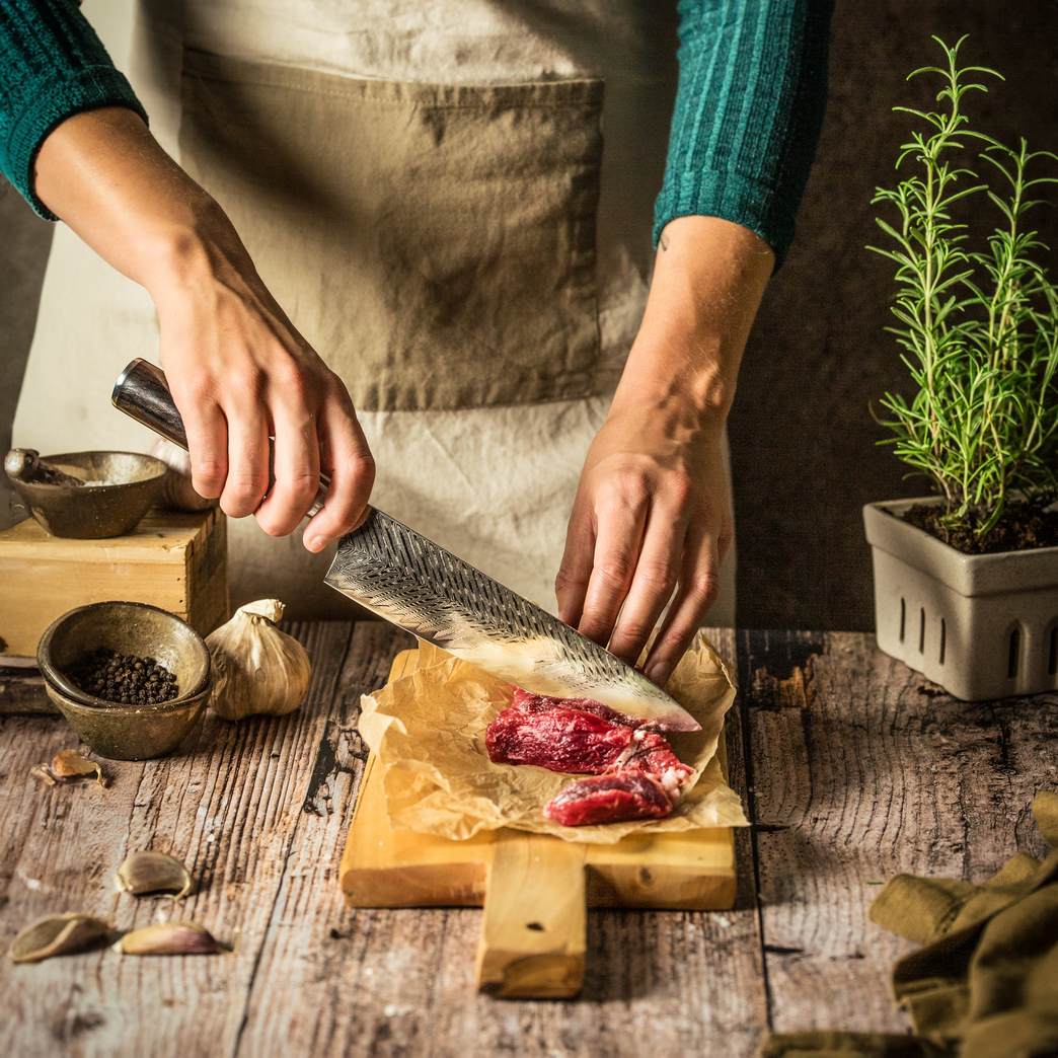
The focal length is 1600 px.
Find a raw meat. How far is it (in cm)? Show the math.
Pixel: (592, 753)
Edge pixels: (497, 718), (678, 798)
Size in pixels = sqrt((678 - 497)**2 + (798 - 718)**2) = 198 px
True size ~ 9.7 cm
Depth = focal length * true size / size in pixels = 1600 * 9.7 / 198 = 78.4 cm
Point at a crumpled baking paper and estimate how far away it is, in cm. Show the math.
Pixel: (518, 796)
Edge pixels: (368, 745), (718, 761)
Size in pixels = sqrt((718 - 368)**2 + (761 - 745)**2) = 350 px
True size ~ 17.0 cm
Depth = focal length * true size / size in pixels = 1600 * 17.0 / 350 = 77.7 cm
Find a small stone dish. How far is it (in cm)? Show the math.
Pixel: (141, 643)
Edge pixels: (52, 623), (194, 725)
Size in pixels = sqrt((194 - 52)**2 + (725 - 623)**2) = 175 px
True size ~ 8.8 cm
Depth = focal length * true size / size in pixels = 1600 * 8.8 / 175 = 80.5 cm
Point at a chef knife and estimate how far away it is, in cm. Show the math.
Pixel: (446, 596)
Edge pixels: (116, 392), (695, 727)
Size in pixels = sqrt((695 - 116)**2 + (727 - 392)**2) = 669 px
True size ~ 33.2 cm
Depth = focal length * true size / size in pixels = 1600 * 33.2 / 669 = 79.4 cm
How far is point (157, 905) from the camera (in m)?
0.709
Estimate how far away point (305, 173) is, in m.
0.968
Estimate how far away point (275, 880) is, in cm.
72.7
